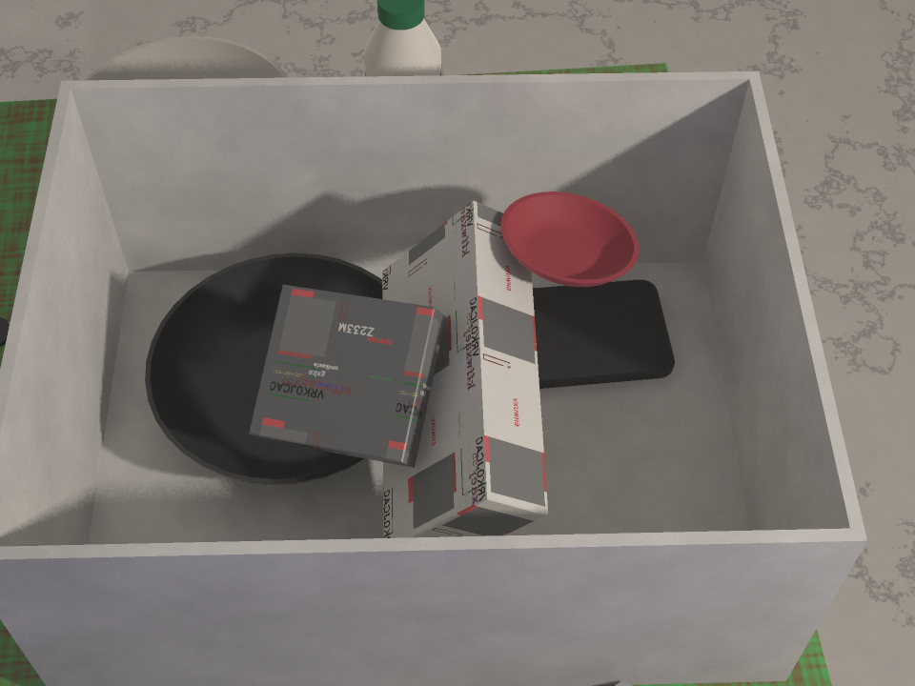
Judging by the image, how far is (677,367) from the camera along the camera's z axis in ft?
2.742

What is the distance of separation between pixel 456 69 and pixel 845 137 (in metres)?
0.693

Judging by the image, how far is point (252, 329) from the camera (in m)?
0.837

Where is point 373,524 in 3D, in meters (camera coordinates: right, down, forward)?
(-0.050, 0.107, 0.769)

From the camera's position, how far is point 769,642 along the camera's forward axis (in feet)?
2.209

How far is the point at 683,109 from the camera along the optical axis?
768 mm

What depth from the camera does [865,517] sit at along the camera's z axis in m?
1.829

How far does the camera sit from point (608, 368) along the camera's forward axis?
0.825 m

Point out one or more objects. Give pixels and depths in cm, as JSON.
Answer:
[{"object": "bowl", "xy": [569, 238], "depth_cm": 74.5}]

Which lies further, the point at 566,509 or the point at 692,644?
the point at 566,509

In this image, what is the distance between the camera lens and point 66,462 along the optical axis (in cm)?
71.8

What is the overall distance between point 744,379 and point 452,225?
19.8cm

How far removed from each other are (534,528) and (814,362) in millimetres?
210

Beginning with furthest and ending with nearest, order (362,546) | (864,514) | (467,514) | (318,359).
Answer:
1. (864,514)
2. (318,359)
3. (467,514)
4. (362,546)

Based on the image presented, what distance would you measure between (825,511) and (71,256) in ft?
1.409

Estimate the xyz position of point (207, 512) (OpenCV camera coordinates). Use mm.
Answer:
(-148, 100, 773)

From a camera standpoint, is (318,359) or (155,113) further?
(155,113)

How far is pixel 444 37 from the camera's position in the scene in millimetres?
2393
